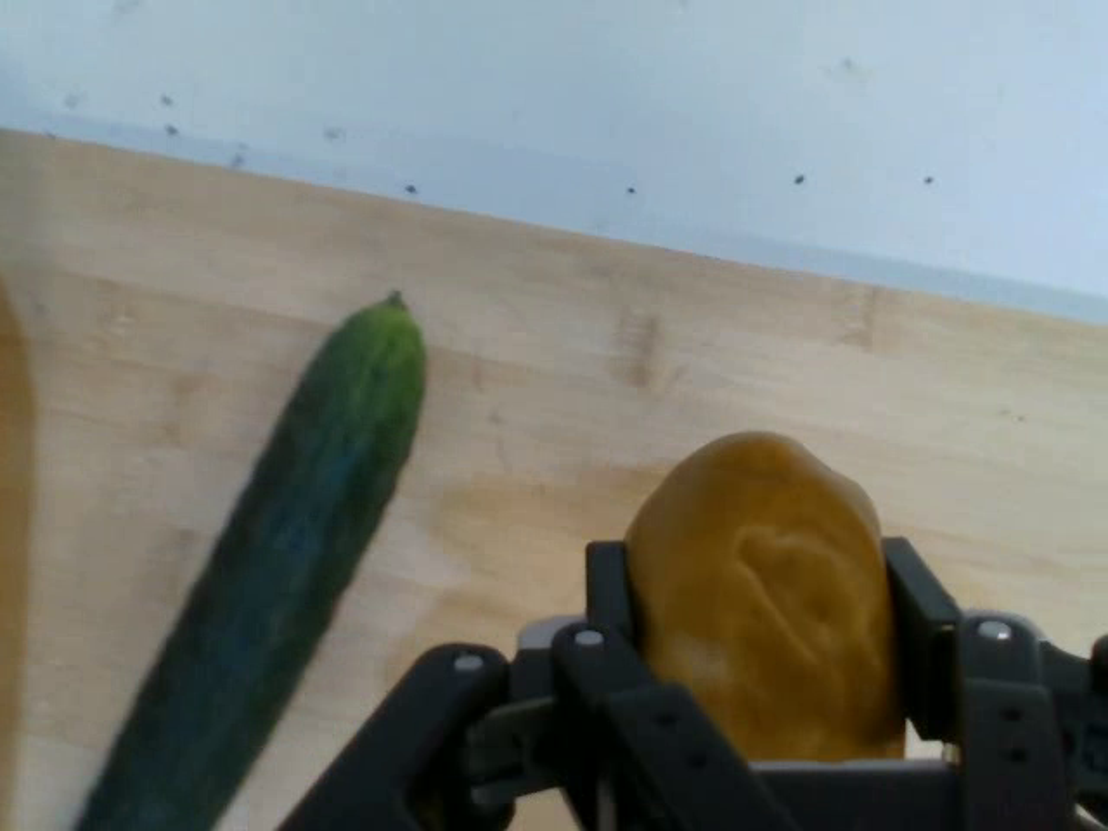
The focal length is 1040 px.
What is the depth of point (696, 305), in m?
0.325
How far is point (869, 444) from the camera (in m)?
0.312
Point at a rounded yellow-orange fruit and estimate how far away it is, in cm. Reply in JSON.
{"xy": [762, 573], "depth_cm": 15.4}
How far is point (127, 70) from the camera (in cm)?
37.2
